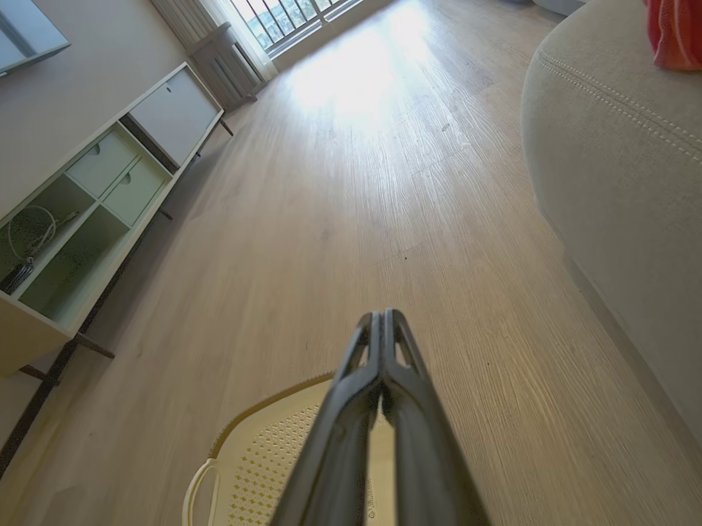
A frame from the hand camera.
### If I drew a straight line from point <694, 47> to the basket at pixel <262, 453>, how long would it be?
59.5 cm.

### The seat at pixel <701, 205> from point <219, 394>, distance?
88.9 cm.

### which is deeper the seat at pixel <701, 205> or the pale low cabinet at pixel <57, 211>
The pale low cabinet.

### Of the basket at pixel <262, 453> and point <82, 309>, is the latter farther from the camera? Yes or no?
Yes.

